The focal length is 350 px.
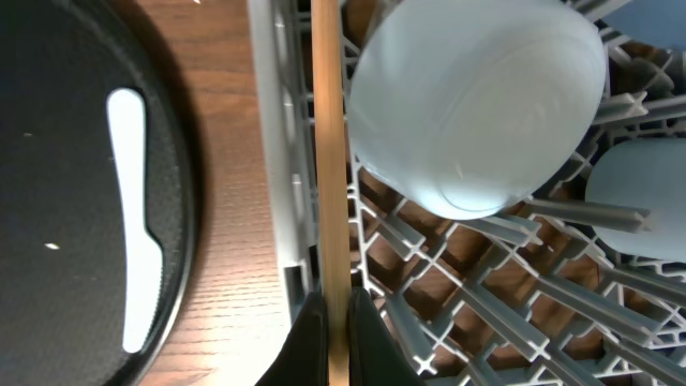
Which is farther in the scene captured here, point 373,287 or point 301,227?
point 373,287

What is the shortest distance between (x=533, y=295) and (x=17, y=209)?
35.0cm

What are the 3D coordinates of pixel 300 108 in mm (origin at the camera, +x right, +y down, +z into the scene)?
(-22, -47, 199)

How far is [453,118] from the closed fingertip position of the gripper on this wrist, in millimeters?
85

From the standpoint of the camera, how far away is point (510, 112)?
0.138m

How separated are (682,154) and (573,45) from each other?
10.6 centimetres

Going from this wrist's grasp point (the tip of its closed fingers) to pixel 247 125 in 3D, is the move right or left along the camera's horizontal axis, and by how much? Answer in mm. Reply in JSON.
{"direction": "left", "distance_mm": 63}

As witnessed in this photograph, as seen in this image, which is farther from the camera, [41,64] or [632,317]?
[41,64]

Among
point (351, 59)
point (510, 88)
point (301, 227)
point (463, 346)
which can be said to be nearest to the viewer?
point (510, 88)

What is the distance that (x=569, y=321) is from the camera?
0.792 feet

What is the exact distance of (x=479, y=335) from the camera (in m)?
0.248

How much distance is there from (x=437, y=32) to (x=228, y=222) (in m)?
0.176

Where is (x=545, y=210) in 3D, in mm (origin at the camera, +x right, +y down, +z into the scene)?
(129, 12, 217)

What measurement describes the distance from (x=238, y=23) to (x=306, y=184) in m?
0.130

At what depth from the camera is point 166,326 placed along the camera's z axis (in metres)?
0.236

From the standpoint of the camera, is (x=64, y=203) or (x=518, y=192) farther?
(x=64, y=203)

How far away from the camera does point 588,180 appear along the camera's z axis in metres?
0.219

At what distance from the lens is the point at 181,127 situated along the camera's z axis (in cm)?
23.4

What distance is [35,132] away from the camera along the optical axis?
0.748ft

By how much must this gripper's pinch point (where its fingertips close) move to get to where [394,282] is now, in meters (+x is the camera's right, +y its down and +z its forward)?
(0.039, 0.029, 0.150)

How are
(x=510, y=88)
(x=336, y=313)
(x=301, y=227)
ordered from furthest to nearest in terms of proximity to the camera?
(x=301, y=227) → (x=510, y=88) → (x=336, y=313)

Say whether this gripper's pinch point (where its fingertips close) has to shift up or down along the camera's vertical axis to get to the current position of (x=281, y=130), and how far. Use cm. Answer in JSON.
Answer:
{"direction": "up", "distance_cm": 6.0}

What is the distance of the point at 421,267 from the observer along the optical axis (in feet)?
0.743

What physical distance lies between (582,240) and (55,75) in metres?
0.363

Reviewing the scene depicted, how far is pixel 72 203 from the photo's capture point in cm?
23.1

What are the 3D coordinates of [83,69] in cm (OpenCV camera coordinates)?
(-16.9, -8.1, 22.7)

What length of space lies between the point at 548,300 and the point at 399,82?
0.208 m
